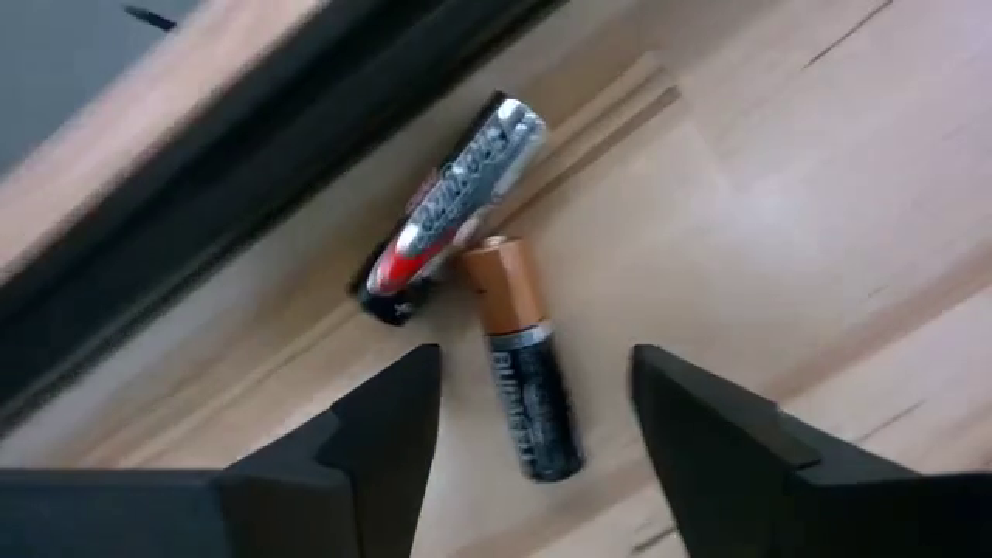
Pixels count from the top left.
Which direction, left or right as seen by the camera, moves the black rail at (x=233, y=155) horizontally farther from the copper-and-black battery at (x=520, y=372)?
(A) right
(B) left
(B)
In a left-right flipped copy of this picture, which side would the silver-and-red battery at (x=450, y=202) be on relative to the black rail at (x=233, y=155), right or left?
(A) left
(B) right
(A)
